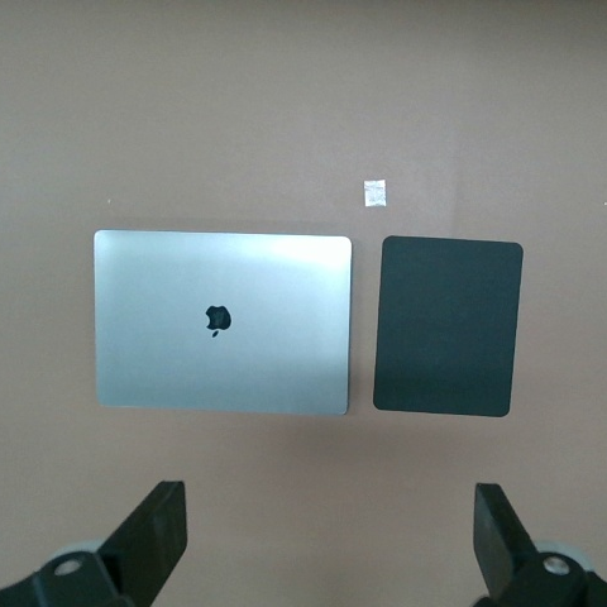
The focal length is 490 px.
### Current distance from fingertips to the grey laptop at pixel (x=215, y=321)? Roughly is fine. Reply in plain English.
Measured at the fingertips, my distance to the grey laptop at pixel (x=215, y=321) is 45 centimetres.

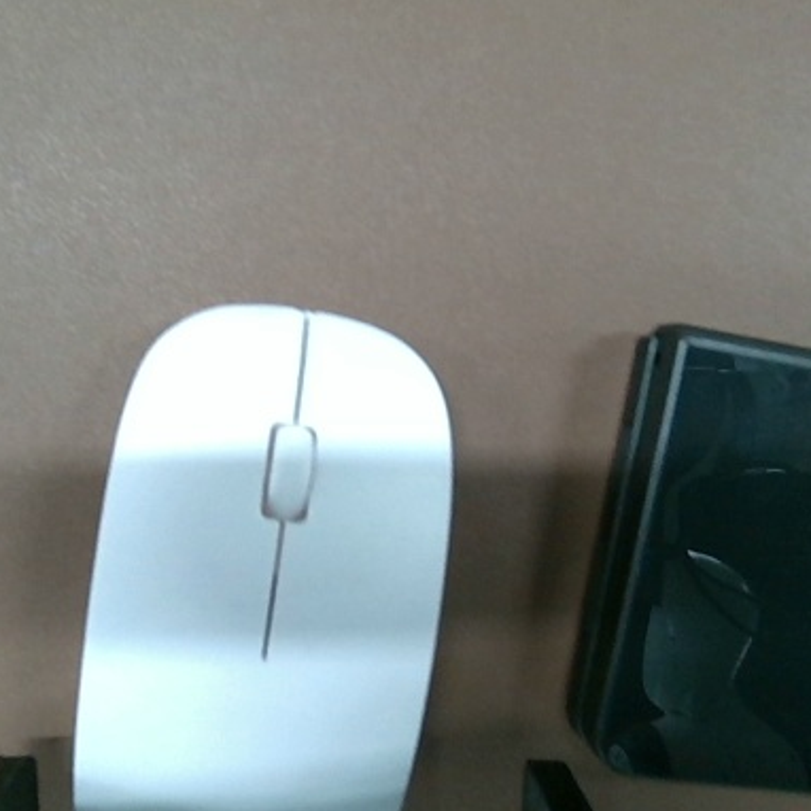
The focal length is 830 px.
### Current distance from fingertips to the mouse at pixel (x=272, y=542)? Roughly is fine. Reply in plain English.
Measured at the fingertips, my distance to the mouse at pixel (x=272, y=542) is 5 centimetres.

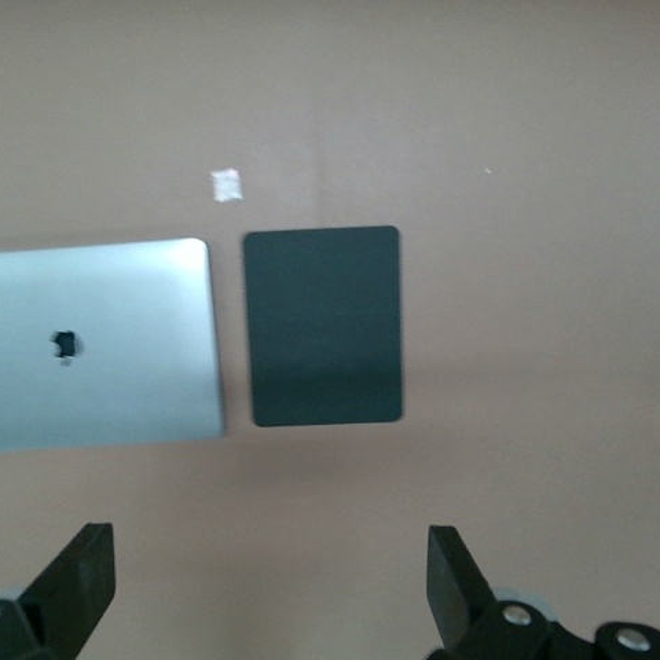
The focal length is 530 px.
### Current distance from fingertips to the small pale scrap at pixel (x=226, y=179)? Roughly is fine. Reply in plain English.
Measured at the fingertips, my distance to the small pale scrap at pixel (x=226, y=179) is 44 centimetres.

